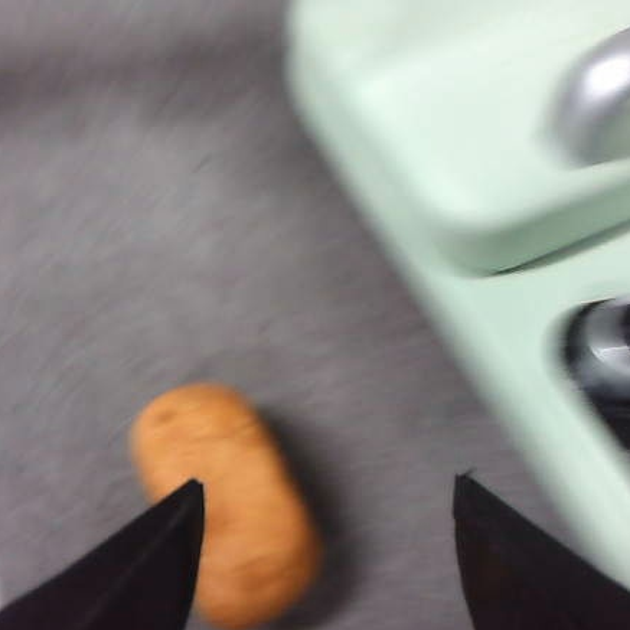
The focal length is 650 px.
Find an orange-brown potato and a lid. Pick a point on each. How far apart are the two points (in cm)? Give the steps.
Orange-brown potato: at (202, 433), depth ~ 24.0 cm
Lid: at (541, 123), depth ~ 23.9 cm
Offset across the image ~ 16.8 cm
Depth offset = 24.0 - 23.9 = 0.1 cm
Total distance = sqrt(offset across the image**2 + depth offset**2) = sqrt(16.8**2 + 0.1**2) = 16.8 cm
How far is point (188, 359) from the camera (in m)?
0.299
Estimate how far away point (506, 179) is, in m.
0.231
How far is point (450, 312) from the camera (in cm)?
25.1
